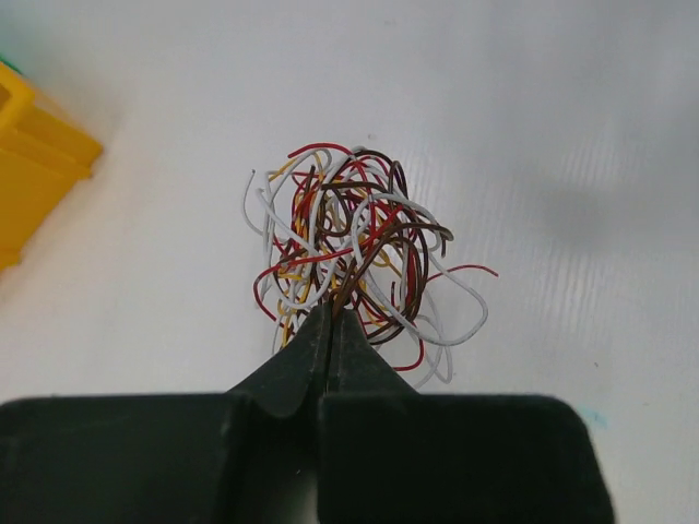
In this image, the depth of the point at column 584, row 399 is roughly 243 mm.
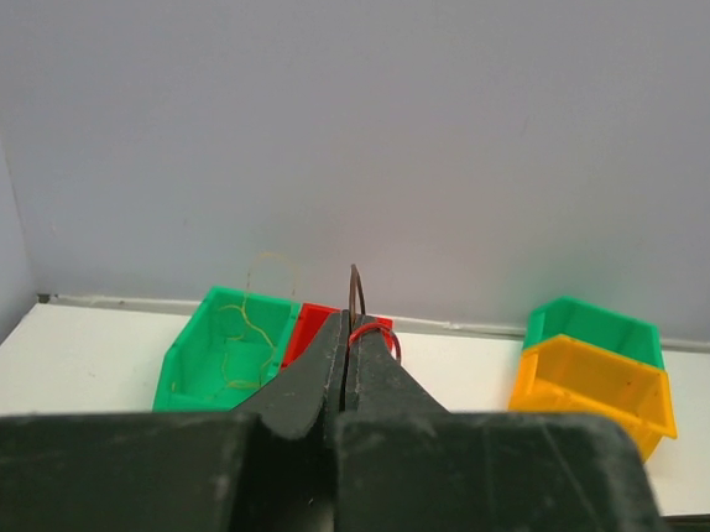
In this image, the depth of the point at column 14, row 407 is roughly 526 mm.
